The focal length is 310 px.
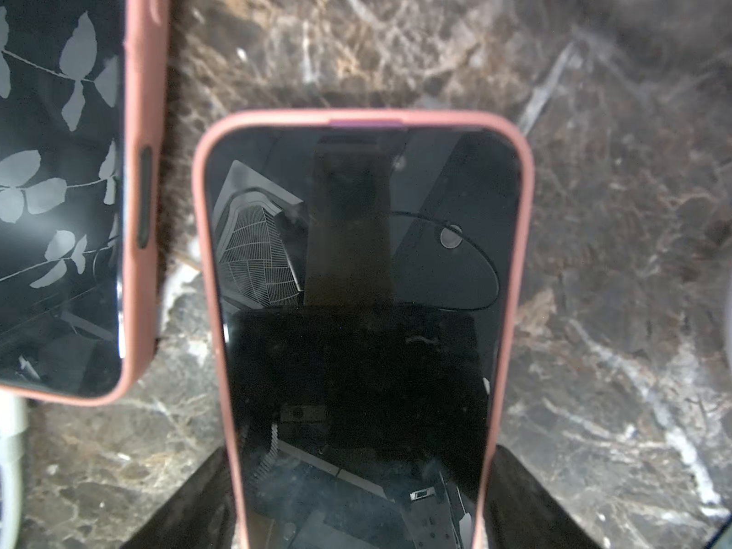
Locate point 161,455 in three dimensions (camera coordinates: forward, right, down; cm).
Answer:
(9.2, -6.4, 5.2)

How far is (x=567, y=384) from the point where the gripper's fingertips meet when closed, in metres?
0.068

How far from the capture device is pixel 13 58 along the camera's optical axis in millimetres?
58

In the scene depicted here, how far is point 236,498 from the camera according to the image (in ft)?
0.286

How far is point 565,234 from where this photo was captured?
0.279 feet

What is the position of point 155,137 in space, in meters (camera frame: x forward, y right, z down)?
(0.067, -0.047, -0.028)

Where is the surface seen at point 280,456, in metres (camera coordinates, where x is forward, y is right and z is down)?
(0.083, -0.024, 0.047)

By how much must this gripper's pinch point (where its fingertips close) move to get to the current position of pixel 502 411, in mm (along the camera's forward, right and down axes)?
(3, 45, -13)

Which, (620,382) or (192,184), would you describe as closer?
(192,184)

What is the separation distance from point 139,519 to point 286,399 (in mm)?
72

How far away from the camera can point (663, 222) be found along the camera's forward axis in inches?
3.39

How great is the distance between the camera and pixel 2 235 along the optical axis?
6.5 cm

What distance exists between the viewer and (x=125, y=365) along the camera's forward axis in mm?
75

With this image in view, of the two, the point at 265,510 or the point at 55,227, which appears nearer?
the point at 55,227

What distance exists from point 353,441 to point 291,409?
0.019 meters

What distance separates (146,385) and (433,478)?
86 millimetres

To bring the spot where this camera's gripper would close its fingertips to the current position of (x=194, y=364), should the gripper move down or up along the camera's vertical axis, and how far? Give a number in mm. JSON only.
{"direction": "up", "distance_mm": 29}

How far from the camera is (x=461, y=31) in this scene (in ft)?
0.237

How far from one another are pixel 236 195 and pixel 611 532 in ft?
0.534

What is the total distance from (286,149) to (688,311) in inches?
4.73

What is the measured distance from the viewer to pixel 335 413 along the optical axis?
8.1cm

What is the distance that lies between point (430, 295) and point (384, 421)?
3.4 cm

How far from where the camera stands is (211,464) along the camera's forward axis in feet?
0.257

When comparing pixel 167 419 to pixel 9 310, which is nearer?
pixel 9 310

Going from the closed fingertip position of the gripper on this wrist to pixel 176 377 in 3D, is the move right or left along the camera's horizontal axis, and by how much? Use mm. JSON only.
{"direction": "left", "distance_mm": 52}
